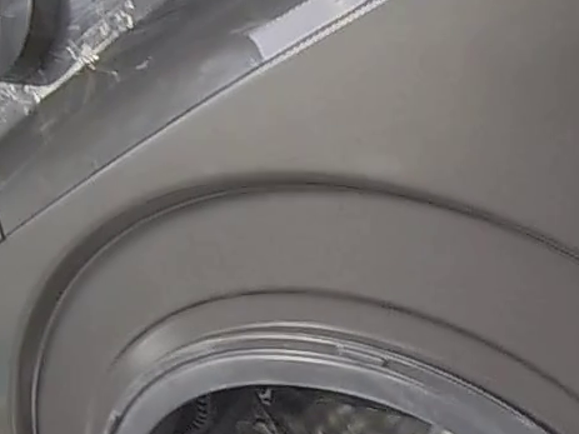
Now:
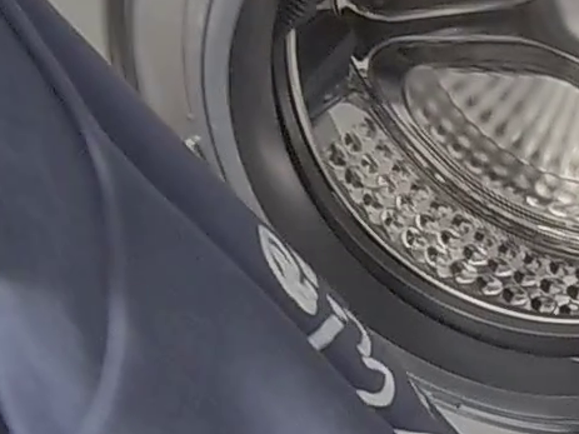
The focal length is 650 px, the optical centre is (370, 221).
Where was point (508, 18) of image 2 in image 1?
hidden
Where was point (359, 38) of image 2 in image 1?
hidden
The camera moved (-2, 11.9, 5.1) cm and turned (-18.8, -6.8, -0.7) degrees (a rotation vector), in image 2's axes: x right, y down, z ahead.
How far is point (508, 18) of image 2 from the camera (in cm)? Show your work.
Match in image 1: hidden, so can't triangulate
Estimated depth ≈ 55.9 cm
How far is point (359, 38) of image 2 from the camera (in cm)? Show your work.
Match in image 1: hidden, so can't triangulate
Estimated depth ≈ 66.3 cm
